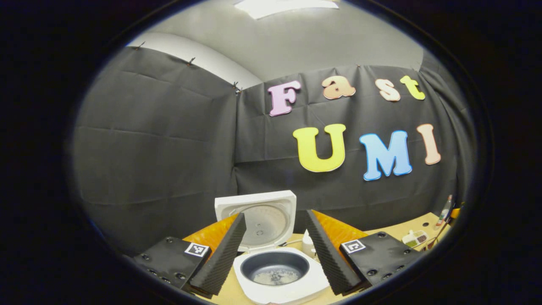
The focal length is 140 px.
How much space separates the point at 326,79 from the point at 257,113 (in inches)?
27.47

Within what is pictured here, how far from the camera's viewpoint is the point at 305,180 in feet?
2.733

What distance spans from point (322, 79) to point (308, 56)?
1.855 meters

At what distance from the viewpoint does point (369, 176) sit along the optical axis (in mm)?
635

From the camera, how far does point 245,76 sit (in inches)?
101.18

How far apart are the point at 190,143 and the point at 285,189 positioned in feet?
2.425

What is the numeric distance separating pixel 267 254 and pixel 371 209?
2.189 feet

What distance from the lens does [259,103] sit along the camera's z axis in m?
1.176

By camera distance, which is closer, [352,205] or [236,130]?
[352,205]

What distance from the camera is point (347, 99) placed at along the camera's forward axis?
0.771 m

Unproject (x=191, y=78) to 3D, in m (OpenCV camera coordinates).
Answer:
(-0.655, -0.703, 0.801)

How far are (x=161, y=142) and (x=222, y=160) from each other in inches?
20.70

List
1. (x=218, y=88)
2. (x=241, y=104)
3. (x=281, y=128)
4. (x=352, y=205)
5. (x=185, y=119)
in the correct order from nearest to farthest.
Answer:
(x=352, y=205)
(x=185, y=119)
(x=281, y=128)
(x=218, y=88)
(x=241, y=104)

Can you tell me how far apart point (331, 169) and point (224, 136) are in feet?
2.949

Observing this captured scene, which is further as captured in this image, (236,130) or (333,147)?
(236,130)

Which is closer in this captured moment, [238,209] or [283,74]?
[238,209]

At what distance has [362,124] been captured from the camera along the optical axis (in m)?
0.701

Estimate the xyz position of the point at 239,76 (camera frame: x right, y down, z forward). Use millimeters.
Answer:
(-660, -1857, 2386)

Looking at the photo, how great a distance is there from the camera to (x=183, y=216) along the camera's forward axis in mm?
633

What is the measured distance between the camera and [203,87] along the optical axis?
3.080ft

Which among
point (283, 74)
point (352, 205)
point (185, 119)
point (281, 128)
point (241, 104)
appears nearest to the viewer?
point (352, 205)

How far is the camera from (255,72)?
272.3cm

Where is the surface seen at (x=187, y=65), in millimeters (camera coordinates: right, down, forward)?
(-715, -863, 740)
